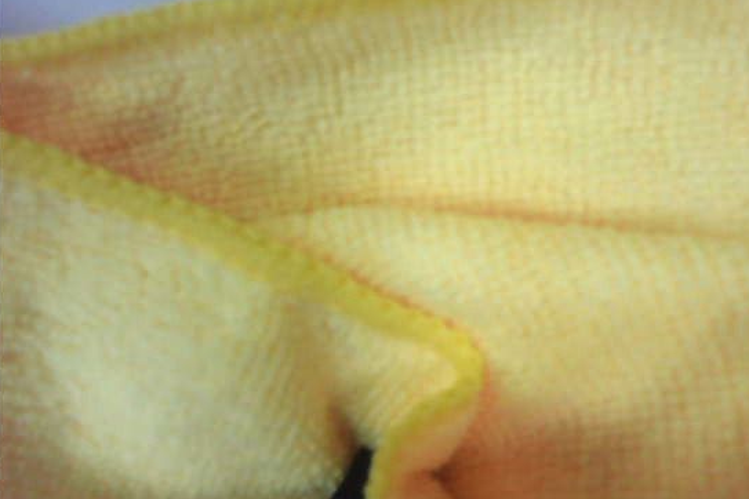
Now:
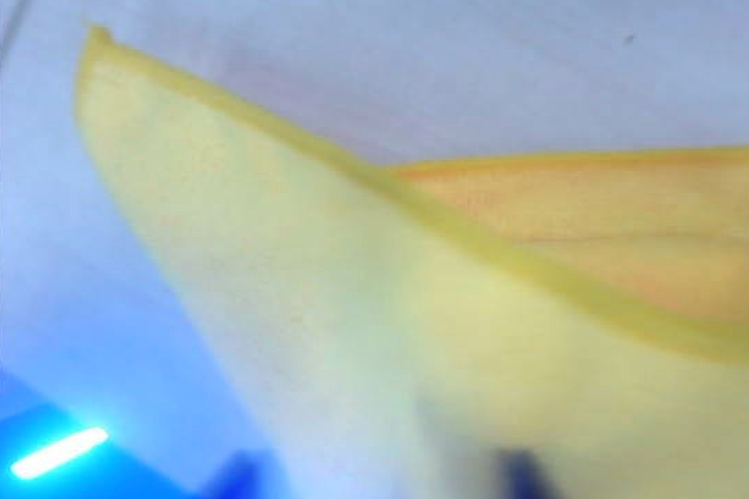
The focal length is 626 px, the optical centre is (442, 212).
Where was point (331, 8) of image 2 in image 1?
out of view
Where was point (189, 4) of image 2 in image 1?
out of view
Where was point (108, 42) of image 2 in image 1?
out of view
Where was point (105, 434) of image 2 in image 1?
out of view
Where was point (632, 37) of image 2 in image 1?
out of view
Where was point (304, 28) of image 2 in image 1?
out of view
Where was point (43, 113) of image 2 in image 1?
out of view
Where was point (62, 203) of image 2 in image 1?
out of view
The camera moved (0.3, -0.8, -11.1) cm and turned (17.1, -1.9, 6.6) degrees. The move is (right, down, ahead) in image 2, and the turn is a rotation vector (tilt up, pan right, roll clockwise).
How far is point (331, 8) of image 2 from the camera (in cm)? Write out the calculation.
Match in image 1: out of view, so can't triangulate
Estimated depth ≈ 17.8 cm
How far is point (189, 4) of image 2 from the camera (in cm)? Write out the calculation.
Match in image 1: out of view, so can't triangulate
Estimated depth ≈ 18.4 cm
